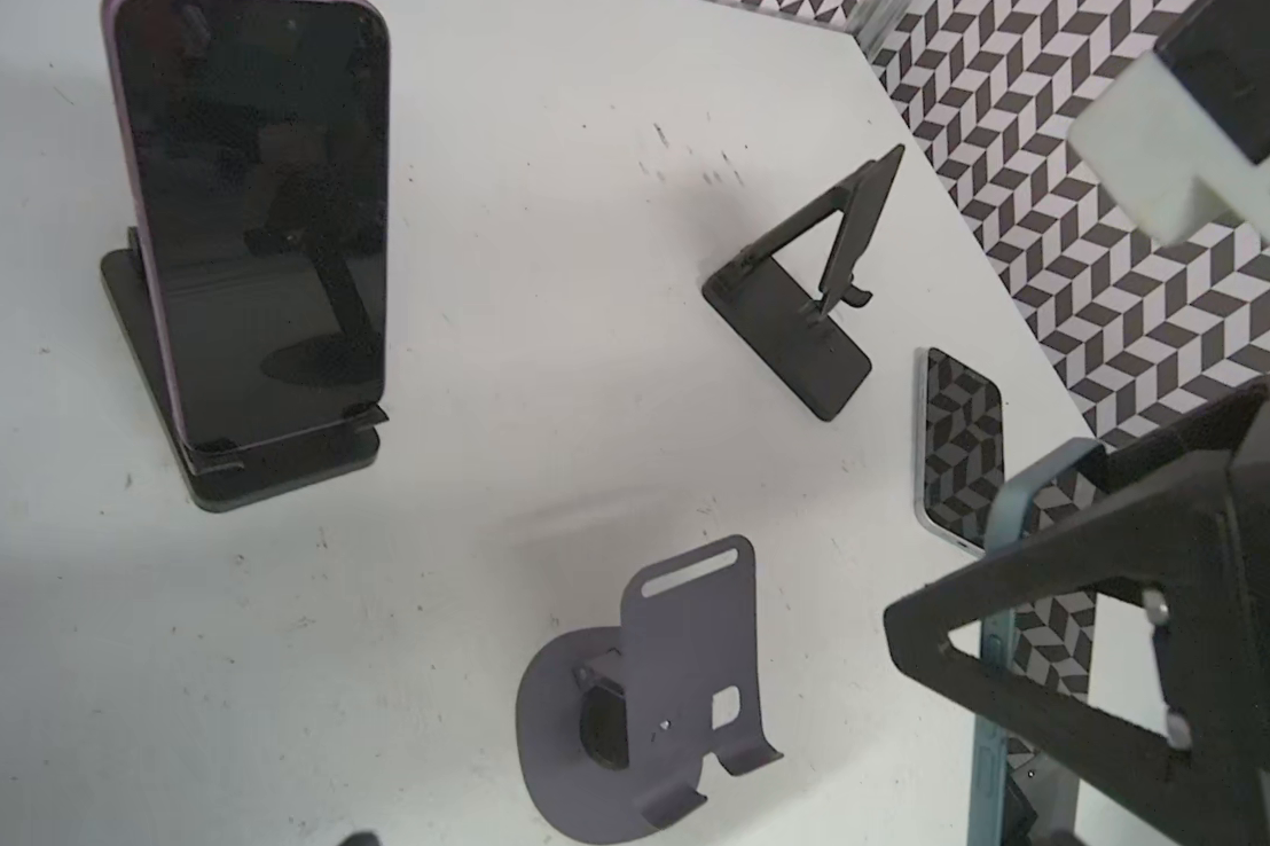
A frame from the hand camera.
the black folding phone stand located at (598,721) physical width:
105 millimetres
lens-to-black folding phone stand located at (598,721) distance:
320 millimetres
